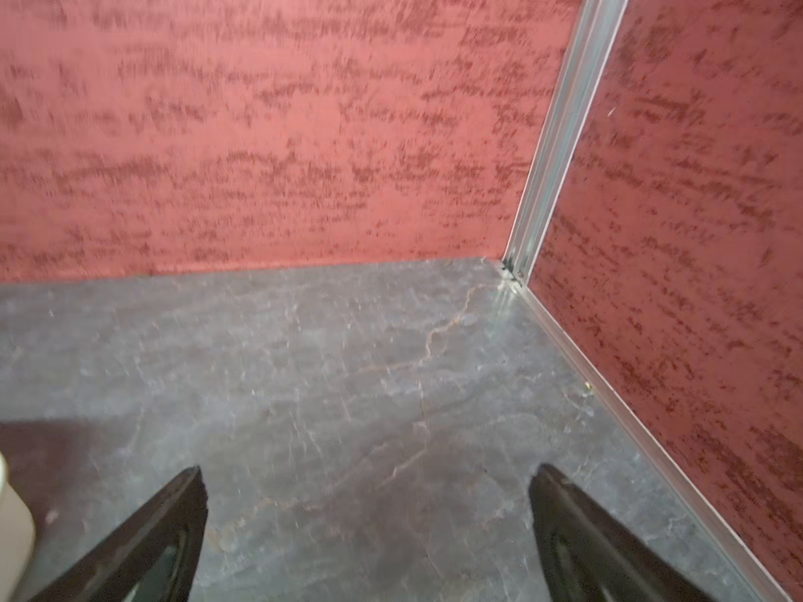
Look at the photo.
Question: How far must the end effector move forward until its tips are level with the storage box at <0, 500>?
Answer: That'd be 59 millimetres.

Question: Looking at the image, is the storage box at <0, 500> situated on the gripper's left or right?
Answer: Confirmed: left.

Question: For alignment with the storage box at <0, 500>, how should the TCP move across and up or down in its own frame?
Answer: It's 207 millimetres to the left and 94 millimetres down in the gripper's frame.

